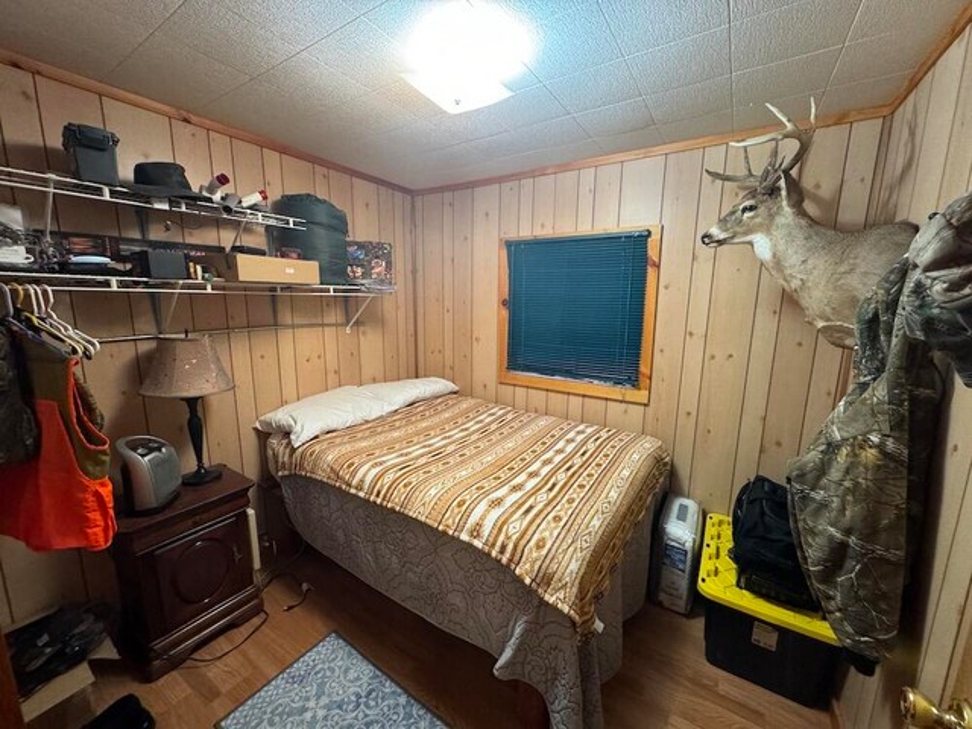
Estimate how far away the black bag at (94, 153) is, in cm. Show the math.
Edges: (89, 125), (89, 182)
Real size ~ 20.5 cm
Apparent size = 182 - 125 = 57 px
Focal length ~ 390 px
Distance = focal length * real size / apparent size = 390 * 20.5 / 57 = 140.3 cm
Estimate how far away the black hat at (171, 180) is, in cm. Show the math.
Edges: (135, 190), (209, 197)
Real size ~ 29.9 cm
Apparent size = sqrt((209 - 135)**2 + (197 - 190)**2) = 74 px
Distance = focal length * real size / apparent size = 390 * 29.9 / 74 = 157.6 cm
